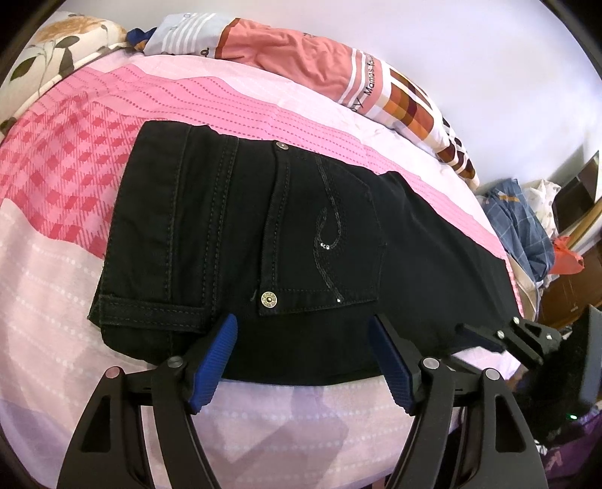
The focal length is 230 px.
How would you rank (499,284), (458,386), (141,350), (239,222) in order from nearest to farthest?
1. (458,386)
2. (141,350)
3. (239,222)
4. (499,284)

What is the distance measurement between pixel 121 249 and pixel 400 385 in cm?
13.8

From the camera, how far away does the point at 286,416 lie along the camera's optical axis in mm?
112

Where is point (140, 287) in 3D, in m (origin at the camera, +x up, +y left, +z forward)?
(-0.016, 0.078, 0.091)

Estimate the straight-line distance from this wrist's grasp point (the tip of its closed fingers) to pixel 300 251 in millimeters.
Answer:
44

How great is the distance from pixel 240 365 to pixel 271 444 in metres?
0.05

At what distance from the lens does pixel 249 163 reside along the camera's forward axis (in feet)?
0.47

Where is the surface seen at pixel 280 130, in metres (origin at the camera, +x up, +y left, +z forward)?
(0.157, 0.027, 0.264)

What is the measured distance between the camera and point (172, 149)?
0.388 feet

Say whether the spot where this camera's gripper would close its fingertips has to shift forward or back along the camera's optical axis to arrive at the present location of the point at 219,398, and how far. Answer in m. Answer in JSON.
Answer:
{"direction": "back", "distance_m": 0.027}

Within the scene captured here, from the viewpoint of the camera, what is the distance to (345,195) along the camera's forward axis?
0.629 ft

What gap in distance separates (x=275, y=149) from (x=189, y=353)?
0.14 m

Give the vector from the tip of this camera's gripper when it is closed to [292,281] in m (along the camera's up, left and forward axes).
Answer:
(0.017, 0.006, 0.016)

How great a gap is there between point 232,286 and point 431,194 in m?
0.43

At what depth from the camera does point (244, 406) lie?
10.6 centimetres

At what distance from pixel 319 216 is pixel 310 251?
28 mm

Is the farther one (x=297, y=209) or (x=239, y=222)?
(x=297, y=209)

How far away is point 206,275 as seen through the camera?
11.4cm

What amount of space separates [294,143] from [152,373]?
0.27 metres

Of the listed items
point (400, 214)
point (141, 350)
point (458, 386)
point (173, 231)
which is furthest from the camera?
point (400, 214)

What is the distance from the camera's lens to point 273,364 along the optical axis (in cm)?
12.4

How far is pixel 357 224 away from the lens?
7.57 inches

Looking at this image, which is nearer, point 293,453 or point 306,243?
point 293,453

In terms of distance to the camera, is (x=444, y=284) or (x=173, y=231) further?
(x=444, y=284)

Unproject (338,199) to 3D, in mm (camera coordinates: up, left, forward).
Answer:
(45, -30, 185)

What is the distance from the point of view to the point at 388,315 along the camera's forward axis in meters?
0.18

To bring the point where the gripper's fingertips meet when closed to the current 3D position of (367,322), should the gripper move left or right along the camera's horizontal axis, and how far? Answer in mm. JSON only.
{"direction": "right", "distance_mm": 51}
